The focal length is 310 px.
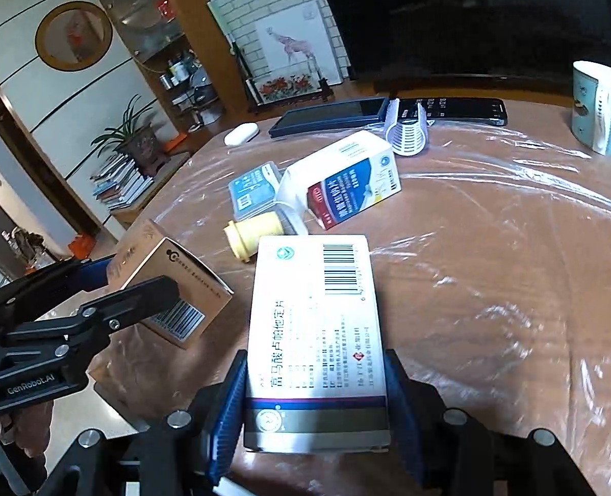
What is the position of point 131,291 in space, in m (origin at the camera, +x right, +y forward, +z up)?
(-0.085, 0.136, -0.019)

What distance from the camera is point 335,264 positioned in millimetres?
134

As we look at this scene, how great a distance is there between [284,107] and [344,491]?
5.324 ft

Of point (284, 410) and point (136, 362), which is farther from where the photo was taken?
point (136, 362)

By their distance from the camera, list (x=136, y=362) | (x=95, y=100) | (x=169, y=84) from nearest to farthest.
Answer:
(x=136, y=362) < (x=95, y=100) < (x=169, y=84)

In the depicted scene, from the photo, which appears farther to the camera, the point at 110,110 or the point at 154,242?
the point at 110,110

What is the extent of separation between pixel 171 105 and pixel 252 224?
2066mm

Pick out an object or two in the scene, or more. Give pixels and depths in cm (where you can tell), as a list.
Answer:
- thin clear plastic film (562, 267)
- white medicine box (314, 328): 11.5 cm

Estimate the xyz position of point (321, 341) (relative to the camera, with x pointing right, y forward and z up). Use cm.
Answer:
(0.6, 11.2, -3.4)

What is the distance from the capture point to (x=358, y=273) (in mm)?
131

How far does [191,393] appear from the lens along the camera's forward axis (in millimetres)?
193

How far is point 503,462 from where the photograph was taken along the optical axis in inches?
2.10

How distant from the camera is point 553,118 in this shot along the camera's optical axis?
0.861 ft

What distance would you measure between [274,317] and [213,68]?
1.864 meters

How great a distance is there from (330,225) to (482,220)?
0.119 metres

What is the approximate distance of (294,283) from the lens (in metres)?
0.129

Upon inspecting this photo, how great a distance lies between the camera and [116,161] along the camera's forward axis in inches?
55.28

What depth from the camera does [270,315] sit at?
120 millimetres
